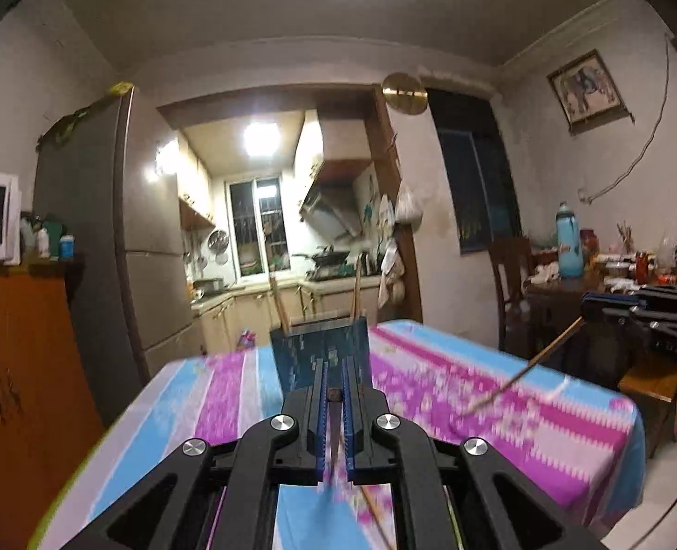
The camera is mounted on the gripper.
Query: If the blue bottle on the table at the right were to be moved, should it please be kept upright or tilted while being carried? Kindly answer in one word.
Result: Upright
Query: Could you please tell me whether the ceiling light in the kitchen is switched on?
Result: Yes, it is on.
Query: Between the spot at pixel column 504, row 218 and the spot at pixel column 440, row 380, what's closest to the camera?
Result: the spot at pixel column 440, row 380
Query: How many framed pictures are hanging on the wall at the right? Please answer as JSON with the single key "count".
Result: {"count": 1}
